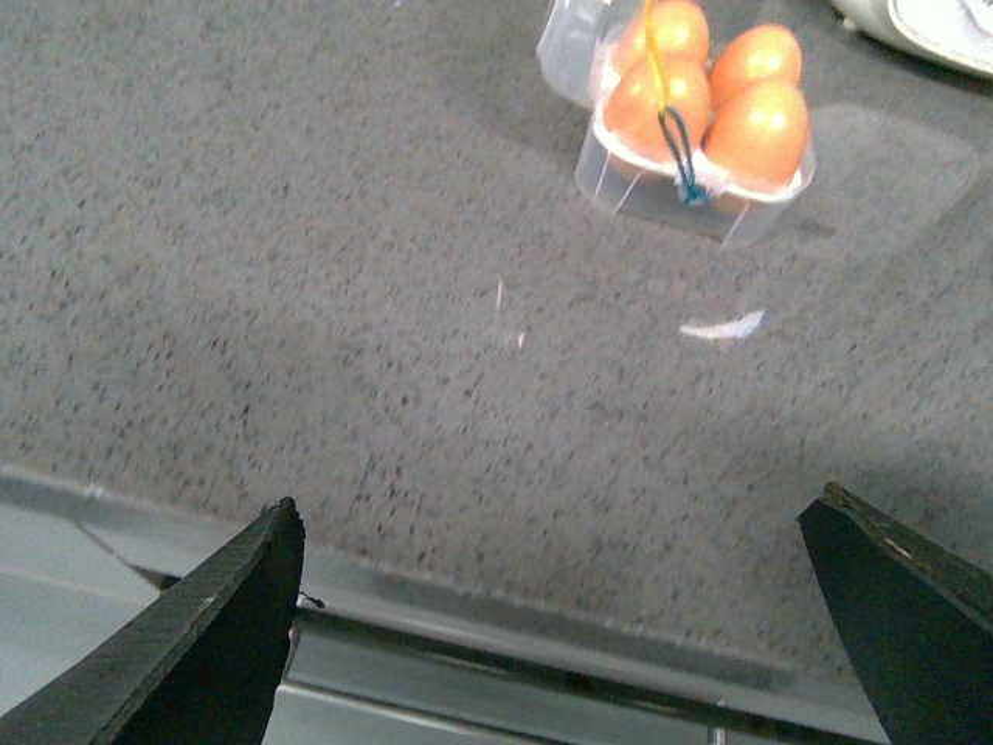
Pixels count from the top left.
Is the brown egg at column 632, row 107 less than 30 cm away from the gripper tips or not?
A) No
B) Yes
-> B) Yes
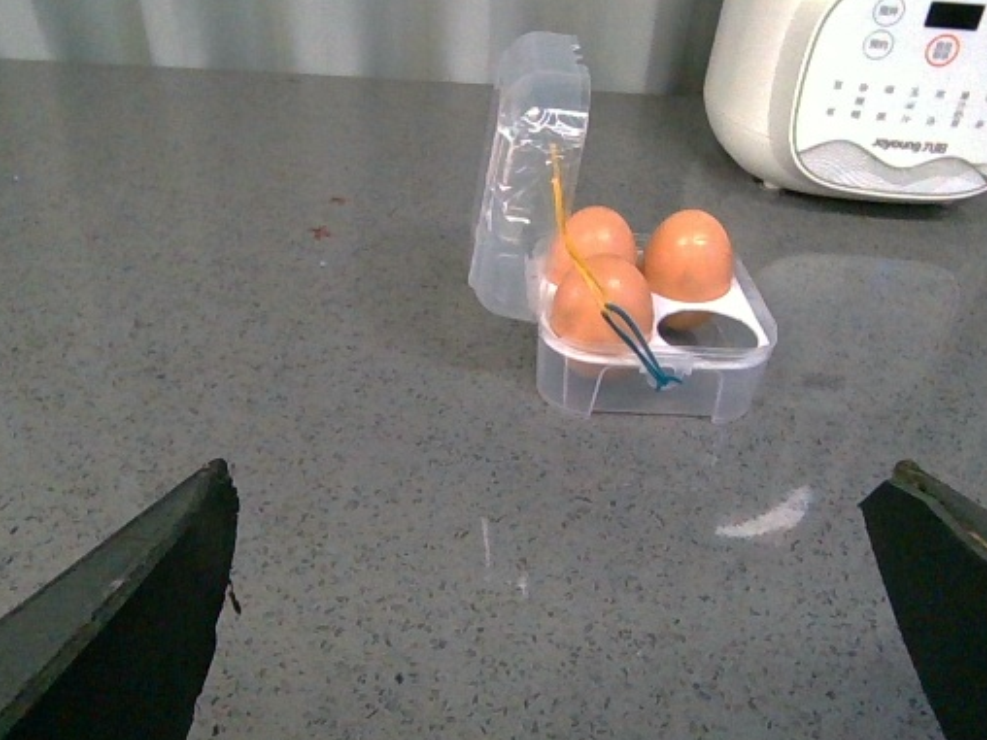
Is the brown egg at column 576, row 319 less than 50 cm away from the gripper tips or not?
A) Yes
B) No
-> A) Yes
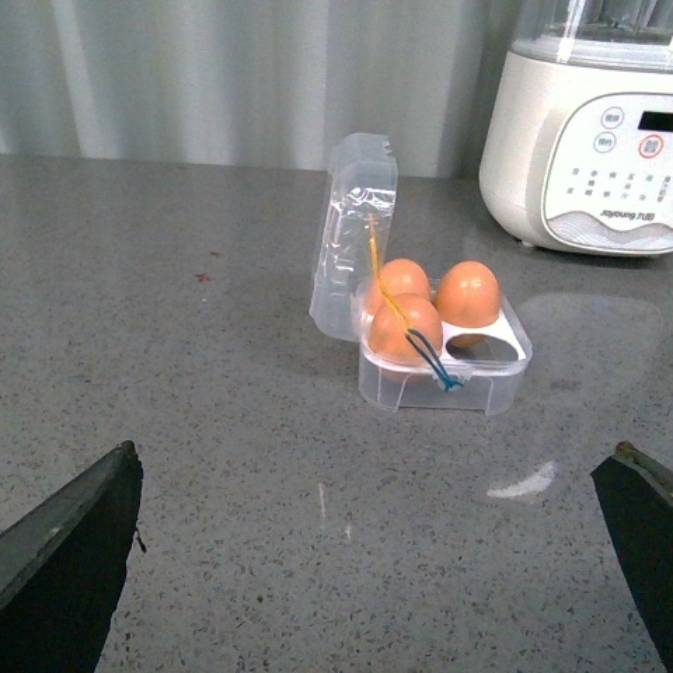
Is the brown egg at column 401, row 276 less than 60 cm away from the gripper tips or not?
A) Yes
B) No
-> A) Yes
